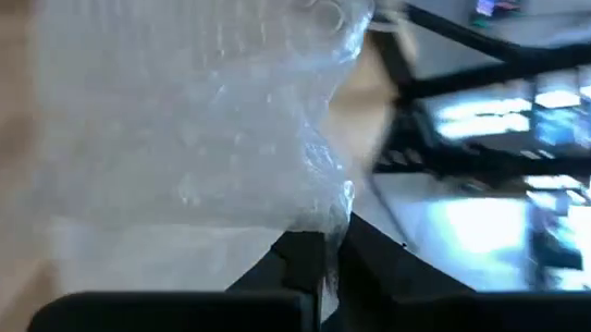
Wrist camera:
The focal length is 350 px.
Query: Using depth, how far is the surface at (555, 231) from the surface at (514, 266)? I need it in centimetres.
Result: About 50.9 cm
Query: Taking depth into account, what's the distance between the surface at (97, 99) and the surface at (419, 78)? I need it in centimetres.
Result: About 56.6 cm
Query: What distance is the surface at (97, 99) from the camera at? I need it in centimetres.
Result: About 29.7 cm
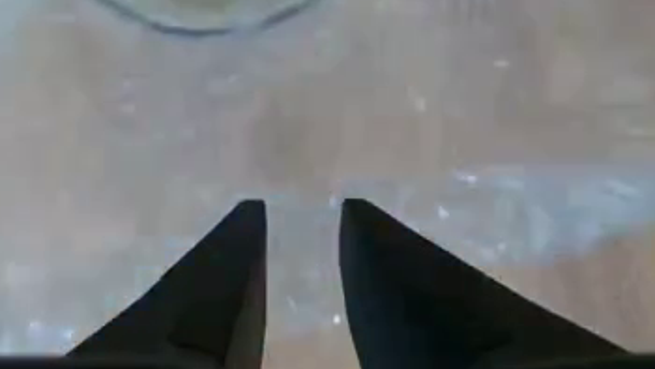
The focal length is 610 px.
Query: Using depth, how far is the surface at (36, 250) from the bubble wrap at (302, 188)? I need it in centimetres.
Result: About 12.9 cm
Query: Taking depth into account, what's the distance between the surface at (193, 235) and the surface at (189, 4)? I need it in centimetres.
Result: About 10.3 cm
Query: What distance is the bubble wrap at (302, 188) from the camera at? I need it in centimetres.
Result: About 27.2 cm
